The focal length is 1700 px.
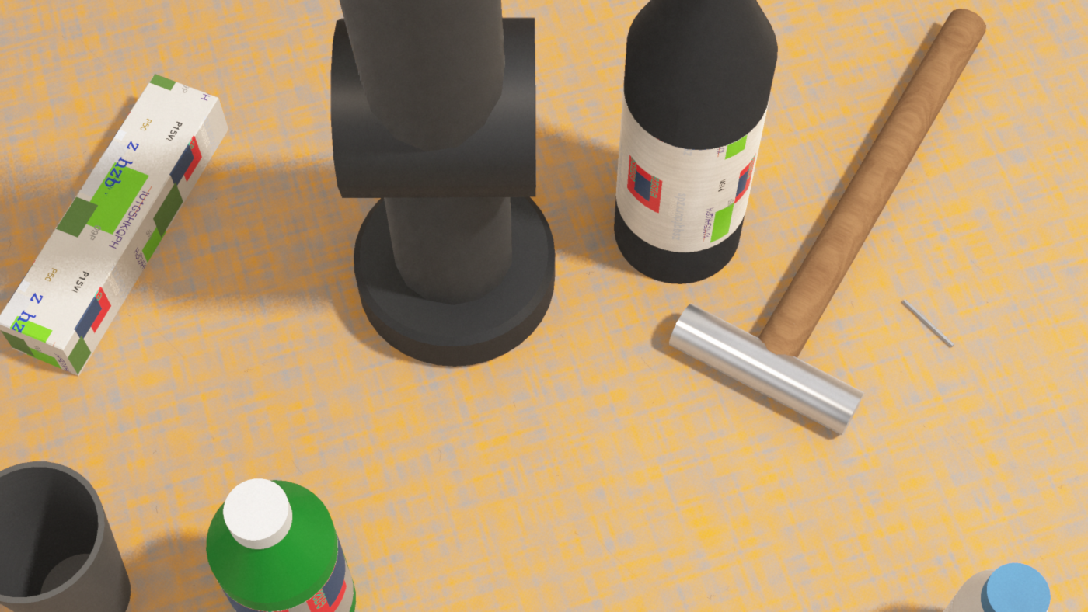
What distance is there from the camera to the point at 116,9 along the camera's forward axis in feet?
3.580

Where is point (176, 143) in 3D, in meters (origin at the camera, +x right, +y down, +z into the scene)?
(-0.217, -0.096, 1.003)

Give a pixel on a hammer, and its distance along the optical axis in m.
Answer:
[834,252], 0.982 m

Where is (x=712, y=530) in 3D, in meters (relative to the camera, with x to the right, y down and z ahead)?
(0.092, 0.123, 0.934)

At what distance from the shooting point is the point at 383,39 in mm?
689

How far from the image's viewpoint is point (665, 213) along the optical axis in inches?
36.62

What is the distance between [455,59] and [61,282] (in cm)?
35.7

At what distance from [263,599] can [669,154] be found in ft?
0.992

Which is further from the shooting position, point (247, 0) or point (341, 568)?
point (247, 0)

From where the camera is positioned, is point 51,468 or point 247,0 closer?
point 51,468

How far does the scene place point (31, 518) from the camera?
87.6cm

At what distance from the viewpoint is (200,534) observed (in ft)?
3.063

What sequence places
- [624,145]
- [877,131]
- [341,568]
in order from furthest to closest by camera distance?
[877,131], [624,145], [341,568]

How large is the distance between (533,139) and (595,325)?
0.214 metres

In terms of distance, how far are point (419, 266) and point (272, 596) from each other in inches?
8.14

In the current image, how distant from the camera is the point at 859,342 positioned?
984 millimetres

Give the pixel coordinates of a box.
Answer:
(113, 225)

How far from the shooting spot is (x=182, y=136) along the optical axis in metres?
1.005

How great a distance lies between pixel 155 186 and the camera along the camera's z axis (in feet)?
3.247
